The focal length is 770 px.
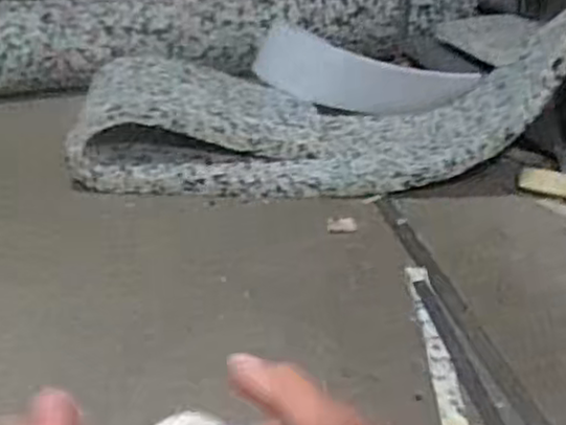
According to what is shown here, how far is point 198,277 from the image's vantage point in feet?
5.115

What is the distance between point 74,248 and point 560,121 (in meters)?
1.117

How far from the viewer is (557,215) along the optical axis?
1.665 m

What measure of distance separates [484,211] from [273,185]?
0.484 meters

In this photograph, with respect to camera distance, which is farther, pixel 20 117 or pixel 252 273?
pixel 20 117

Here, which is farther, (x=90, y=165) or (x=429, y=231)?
(x=90, y=165)

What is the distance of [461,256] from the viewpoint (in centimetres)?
157.3

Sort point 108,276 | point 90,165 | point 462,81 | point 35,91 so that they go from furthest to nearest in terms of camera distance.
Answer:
1. point 35,91
2. point 462,81
3. point 90,165
4. point 108,276

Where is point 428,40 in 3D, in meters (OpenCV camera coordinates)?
(0.489, -0.579, 2.578)

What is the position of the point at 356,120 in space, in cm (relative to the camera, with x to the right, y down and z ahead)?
(20.2, -25.3, 212.1)

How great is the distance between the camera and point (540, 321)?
1.373 meters

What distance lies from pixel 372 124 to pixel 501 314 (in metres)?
0.846

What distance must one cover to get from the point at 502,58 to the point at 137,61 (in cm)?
99.8

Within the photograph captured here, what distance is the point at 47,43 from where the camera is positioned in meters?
2.283

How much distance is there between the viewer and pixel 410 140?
1913 millimetres

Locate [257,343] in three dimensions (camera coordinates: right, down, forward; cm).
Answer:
(-4.4, 23.3, 136.9)

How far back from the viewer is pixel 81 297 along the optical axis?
4.915 feet

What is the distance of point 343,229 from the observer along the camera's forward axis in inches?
66.72

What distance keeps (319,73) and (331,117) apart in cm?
28.1

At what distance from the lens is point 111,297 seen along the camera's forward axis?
4.931ft

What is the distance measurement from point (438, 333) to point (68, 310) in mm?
689

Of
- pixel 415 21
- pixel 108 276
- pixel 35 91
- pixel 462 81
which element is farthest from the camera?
pixel 415 21

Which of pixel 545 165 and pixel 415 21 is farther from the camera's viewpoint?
pixel 415 21
